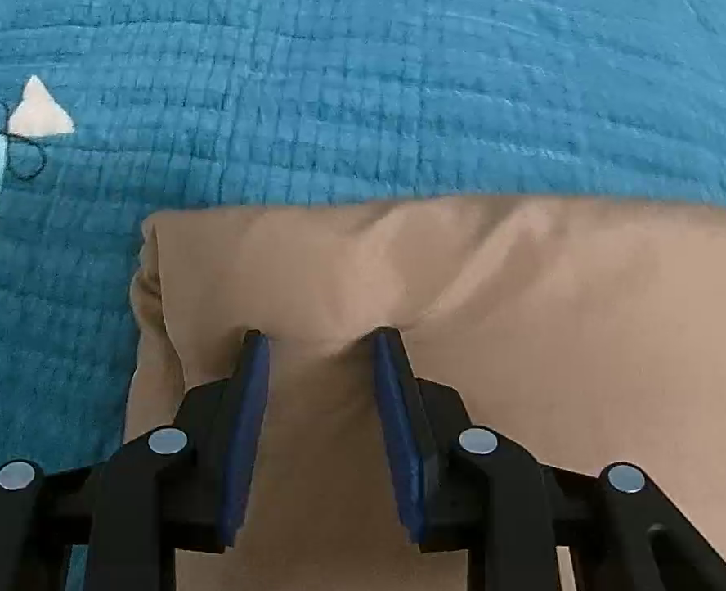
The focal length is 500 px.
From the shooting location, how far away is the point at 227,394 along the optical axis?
95 millimetres

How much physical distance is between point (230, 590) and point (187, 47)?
0.175m

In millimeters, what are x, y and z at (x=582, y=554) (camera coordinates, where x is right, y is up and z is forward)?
(38, -46, 73)

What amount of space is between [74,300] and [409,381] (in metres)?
0.110

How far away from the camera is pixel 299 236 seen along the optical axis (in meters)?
0.130

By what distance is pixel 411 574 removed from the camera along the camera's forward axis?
0.119 meters

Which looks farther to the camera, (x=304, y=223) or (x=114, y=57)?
(x=114, y=57)

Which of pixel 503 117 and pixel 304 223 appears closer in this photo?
pixel 304 223

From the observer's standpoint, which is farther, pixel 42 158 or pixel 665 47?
pixel 665 47

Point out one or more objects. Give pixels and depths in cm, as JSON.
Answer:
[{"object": "teal bedspread", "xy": [279, 23], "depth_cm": 16.1}]

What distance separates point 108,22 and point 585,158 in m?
0.187

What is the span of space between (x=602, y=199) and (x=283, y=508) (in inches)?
5.09

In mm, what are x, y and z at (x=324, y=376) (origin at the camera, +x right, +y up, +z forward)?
(-9, -21, 126)

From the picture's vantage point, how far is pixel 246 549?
0.118 meters

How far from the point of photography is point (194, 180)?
0.494 ft

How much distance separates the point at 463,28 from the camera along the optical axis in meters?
0.166

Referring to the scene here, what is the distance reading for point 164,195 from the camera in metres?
0.149

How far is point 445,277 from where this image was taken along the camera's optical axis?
0.438ft
